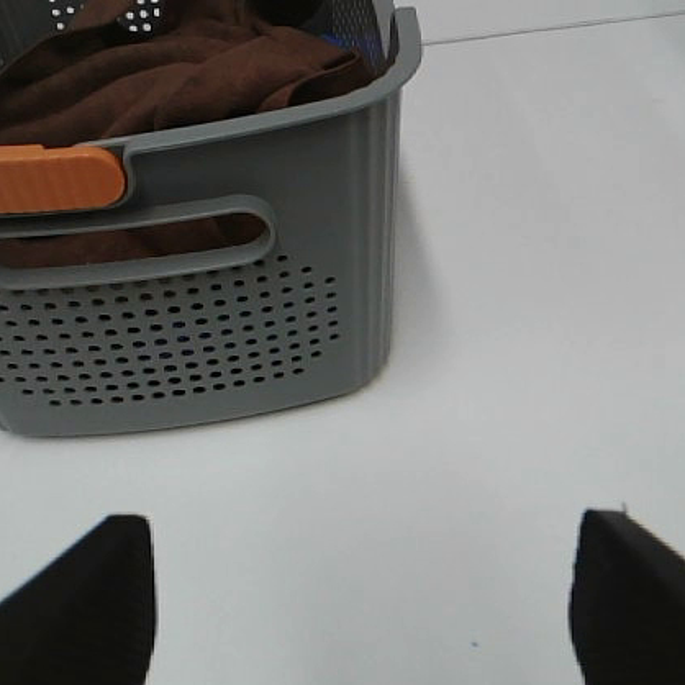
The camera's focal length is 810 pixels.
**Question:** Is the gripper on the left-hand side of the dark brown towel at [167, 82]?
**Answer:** no

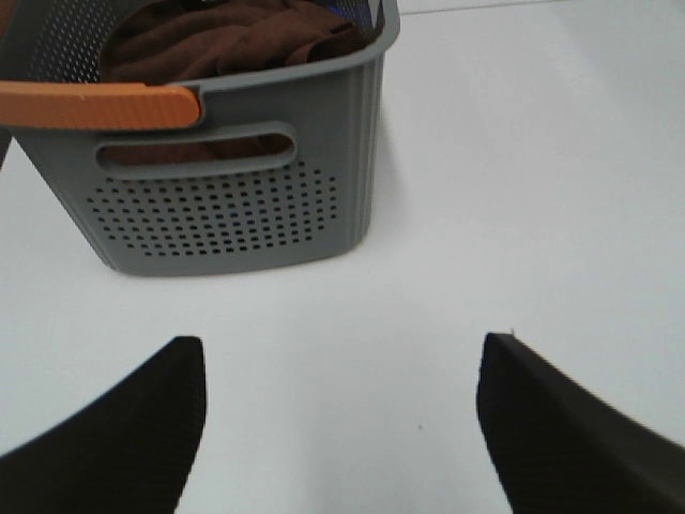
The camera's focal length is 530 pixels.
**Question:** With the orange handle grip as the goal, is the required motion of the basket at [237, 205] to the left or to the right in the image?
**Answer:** left

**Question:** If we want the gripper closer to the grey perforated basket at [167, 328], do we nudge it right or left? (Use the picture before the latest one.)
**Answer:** left

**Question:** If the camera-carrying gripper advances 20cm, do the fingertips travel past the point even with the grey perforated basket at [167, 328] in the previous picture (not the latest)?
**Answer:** no

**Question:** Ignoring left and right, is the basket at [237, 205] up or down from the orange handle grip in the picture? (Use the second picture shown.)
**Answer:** down

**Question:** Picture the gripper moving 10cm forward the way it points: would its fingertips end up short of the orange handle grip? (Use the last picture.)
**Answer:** yes

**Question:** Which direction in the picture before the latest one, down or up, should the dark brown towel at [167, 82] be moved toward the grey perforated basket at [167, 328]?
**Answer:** down

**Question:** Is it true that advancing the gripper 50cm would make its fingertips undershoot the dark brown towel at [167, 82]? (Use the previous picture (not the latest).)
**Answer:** no

